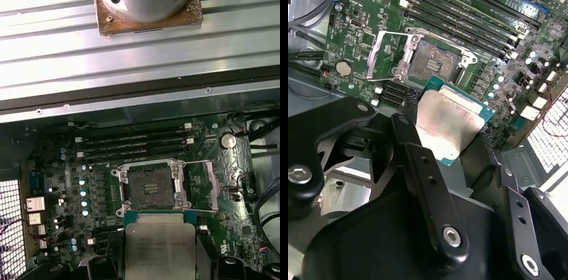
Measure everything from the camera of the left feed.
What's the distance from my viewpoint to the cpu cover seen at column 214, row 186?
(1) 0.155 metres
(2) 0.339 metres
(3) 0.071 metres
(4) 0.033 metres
2
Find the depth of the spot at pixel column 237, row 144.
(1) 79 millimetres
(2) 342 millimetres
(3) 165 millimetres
2
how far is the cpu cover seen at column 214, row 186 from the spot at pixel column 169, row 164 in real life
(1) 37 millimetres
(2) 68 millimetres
2
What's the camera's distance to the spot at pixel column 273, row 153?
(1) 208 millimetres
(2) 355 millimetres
2
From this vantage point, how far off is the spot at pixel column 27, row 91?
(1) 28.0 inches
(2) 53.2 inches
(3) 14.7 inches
3
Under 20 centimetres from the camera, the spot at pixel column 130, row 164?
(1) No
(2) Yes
1
